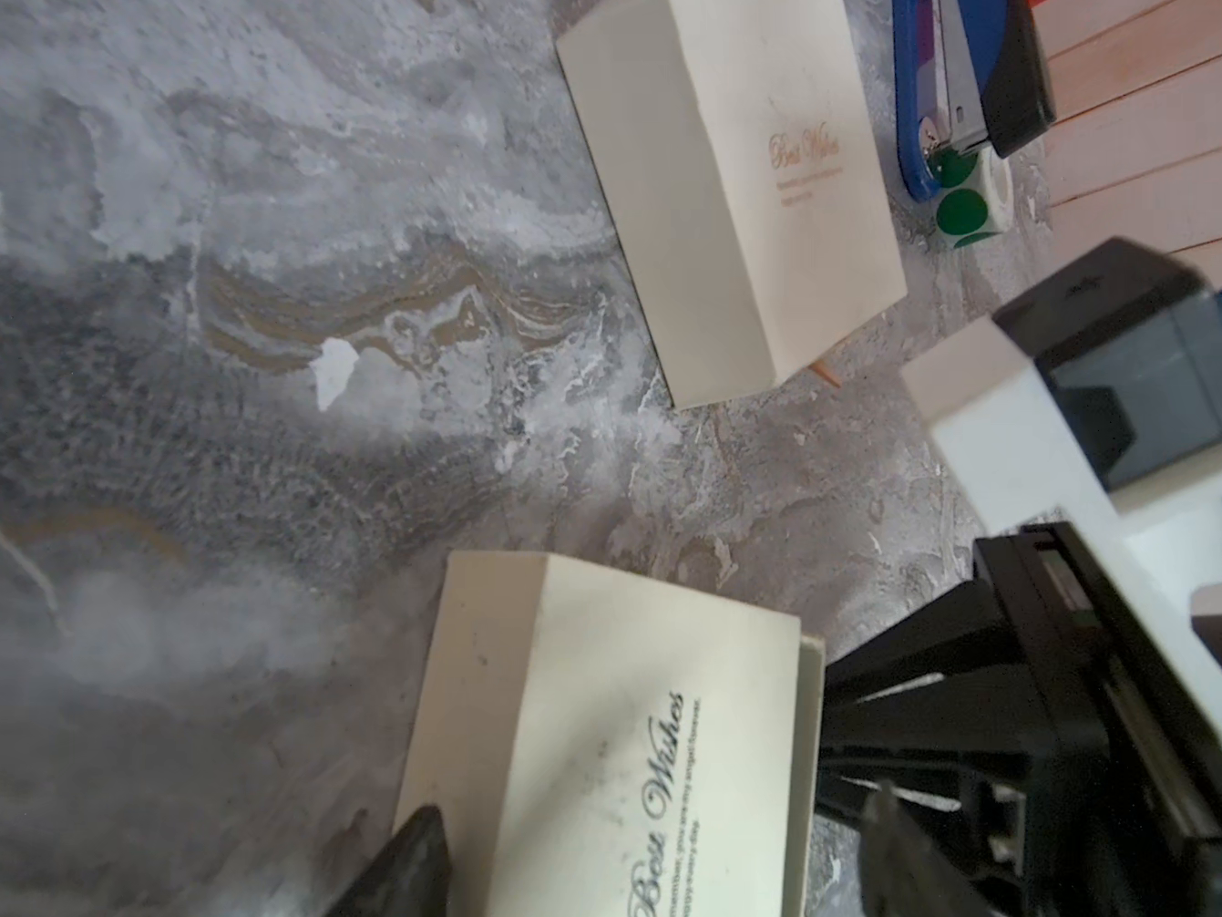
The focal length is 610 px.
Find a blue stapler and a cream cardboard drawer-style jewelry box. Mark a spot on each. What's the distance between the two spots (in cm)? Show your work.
Blue stapler: pixel (971, 64), depth ≈ 28.4 cm
Cream cardboard drawer-style jewelry box: pixel (710, 67), depth ≈ 13.8 cm
Offset in the image plane ≈ 16.4 cm
Depth offset = 28.4 − 13.8 = 14.6 cm
Straight-line distance = √(offset in the image plane² + depth offset²) = √(16.4² + 14.6²) = 22.0 cm
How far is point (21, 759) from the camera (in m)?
0.08
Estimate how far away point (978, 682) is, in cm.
14.5
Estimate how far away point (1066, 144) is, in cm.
57.4
